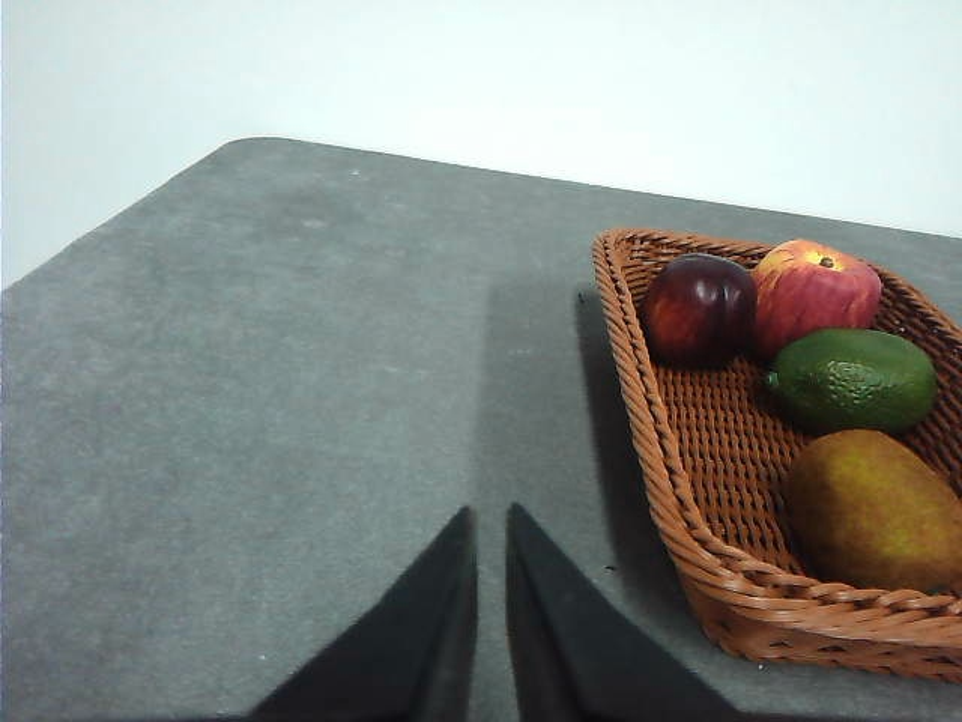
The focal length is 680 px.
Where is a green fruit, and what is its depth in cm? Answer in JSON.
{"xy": [836, 379], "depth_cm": 33.1}
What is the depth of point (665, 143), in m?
0.692
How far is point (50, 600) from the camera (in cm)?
22.7
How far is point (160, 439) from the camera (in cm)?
30.0
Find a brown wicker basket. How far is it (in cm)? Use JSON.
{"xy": [716, 452], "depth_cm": 33.2}
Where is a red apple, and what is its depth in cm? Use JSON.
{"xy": [813, 286], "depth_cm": 36.8}
